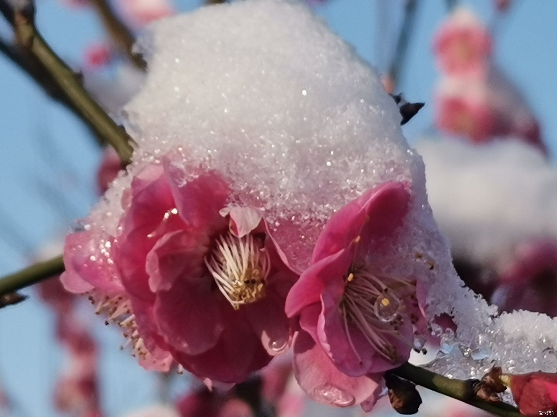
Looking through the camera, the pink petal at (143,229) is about 141 millimetres away.
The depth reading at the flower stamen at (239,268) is 142 millimetres.
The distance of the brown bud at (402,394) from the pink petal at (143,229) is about 38 millimetres.
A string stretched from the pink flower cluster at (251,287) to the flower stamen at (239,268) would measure 3 millimetres.
